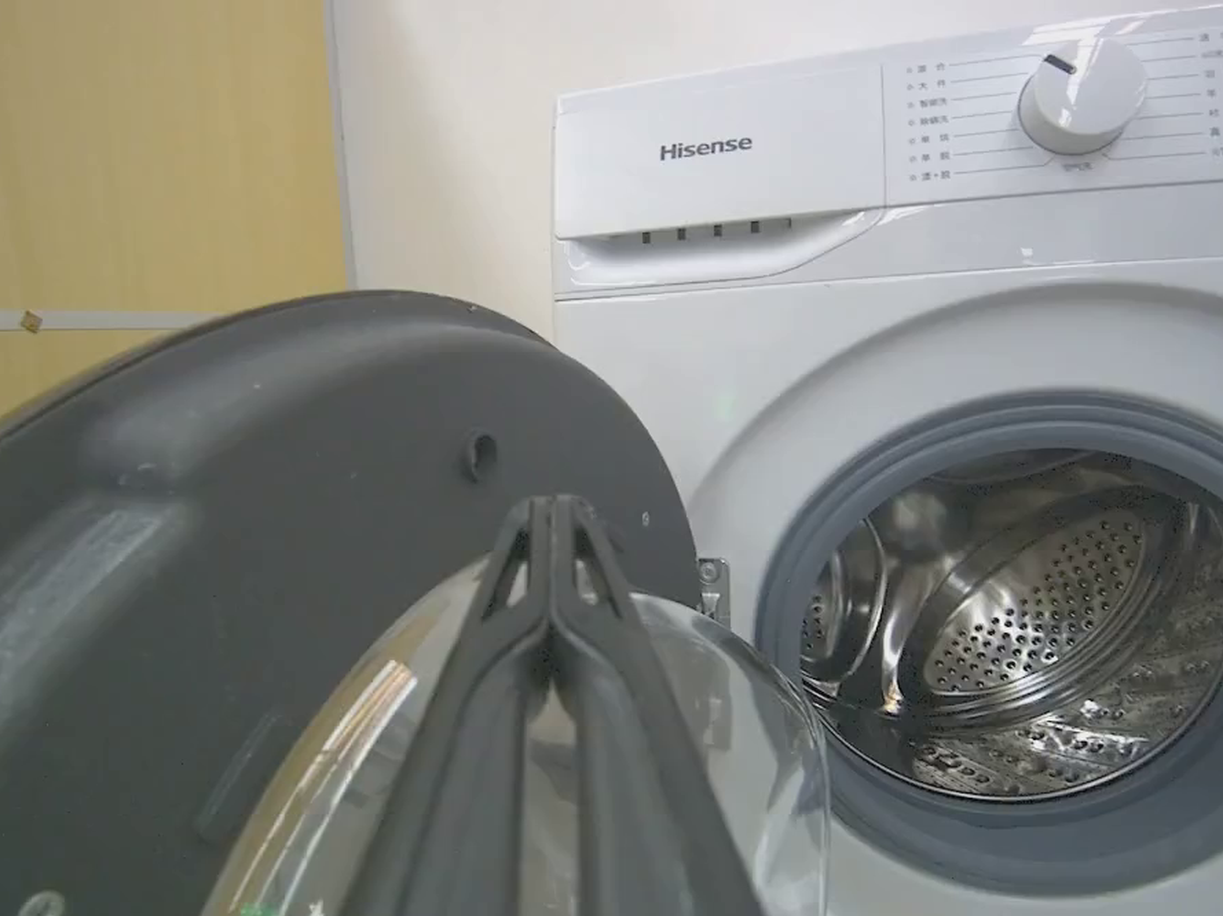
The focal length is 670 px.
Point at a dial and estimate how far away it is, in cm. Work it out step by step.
Location: (1081, 98)
Edge pixels: (1035, 142), (1127, 50)
Size in the image = sqrt((1127 - 1035)**2 + (142 - 50)**2) = 130 px
Actual size ~ 6.1 cm
Depth = focal length * actual size / size in the image = 670 * 6.1 / 130 = 31.4 cm
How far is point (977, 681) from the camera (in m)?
0.732
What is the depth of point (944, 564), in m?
0.748
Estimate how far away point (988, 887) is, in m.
0.446
